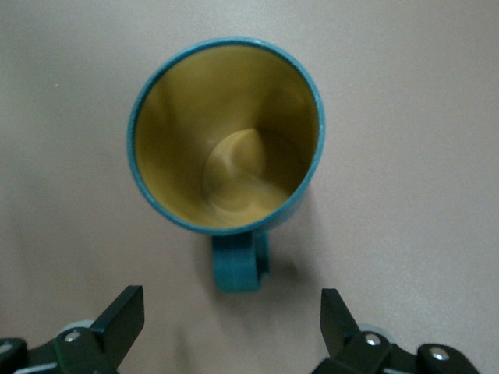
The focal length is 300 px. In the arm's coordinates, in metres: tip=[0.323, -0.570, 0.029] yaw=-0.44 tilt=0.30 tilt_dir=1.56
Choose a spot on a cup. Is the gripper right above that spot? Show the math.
Cup: pixel (226, 136)
Where the gripper would land: (243, 294)
Error right in the image ≈ -0.010 m
Error up in the image ≈ 0.108 m
Image right, in the arm's axes = (cos(yaw), sin(yaw)) = (cos(-0.44), sin(-0.44)) = (0.905, -0.426)
Image up, in the arm's axes = (-sin(yaw), cos(yaw)) = (0.426, 0.905)
Move = error right · image right + error up · image up = -0.010 · (0.905, -0.426) + 0.108 · (0.426, 0.905) = (0.037, 0.102) m
Target = tip + move = (0.323, -0.570) + (0.037, 0.102) = (0.360, -0.468) m
Distance to move = √(0.037² + 0.102²) = 0.109 m
Lined up (within 0.02 m)? 0.109 ≥ 0.02, so no
